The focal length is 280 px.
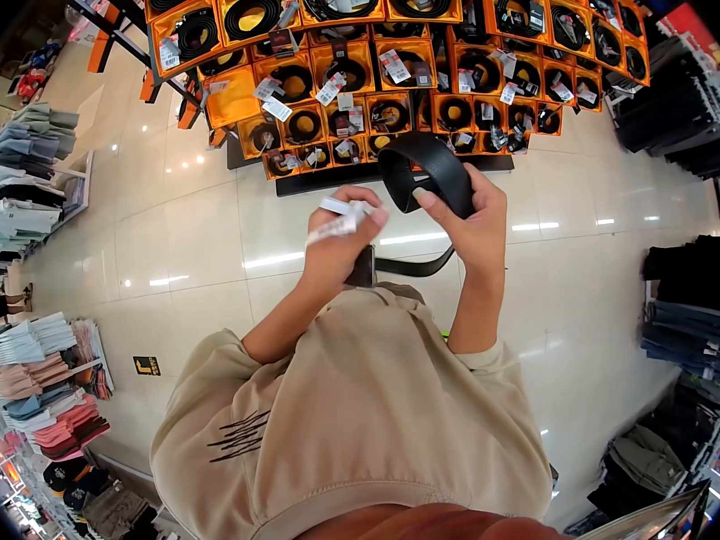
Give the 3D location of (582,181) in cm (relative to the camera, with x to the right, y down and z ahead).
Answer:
(154.6, -62.5, 140.3)

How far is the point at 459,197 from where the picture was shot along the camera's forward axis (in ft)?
0.809

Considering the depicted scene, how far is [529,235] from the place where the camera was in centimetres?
154.8

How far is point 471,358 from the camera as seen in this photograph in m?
0.373

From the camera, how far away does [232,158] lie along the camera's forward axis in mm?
1461

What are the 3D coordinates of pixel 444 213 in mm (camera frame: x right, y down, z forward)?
(79, -53, 250)

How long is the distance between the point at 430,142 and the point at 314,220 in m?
0.141

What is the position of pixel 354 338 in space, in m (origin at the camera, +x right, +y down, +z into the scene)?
(-0.008, 0.103, 0.413)

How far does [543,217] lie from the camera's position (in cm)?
148.9

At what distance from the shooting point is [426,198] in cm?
24.5

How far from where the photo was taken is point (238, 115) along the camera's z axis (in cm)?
63.7

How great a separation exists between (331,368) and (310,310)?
74 mm

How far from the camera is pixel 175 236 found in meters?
1.557

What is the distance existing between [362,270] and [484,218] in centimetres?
13.6

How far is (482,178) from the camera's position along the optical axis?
0.774 ft
